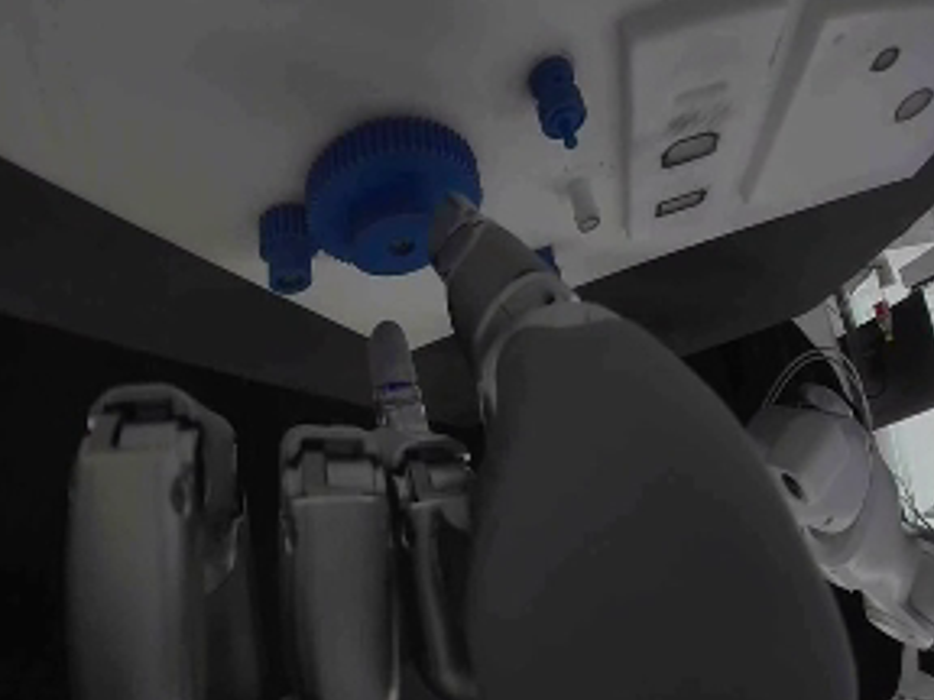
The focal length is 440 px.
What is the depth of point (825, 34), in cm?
10.1
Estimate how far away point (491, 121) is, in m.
0.132
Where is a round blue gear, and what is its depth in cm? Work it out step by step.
Location: (374, 192)
Edges: (335, 254), (442, 128)
Size in pixels = √((442 - 335)² + (254 - 128)²) = 165 px
Real size ≈ 5.0 cm
Distance from the camera = focal length · real size / size in pixels = 440 · 5.0 / 165 = 13.3 cm
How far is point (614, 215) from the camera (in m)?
0.205
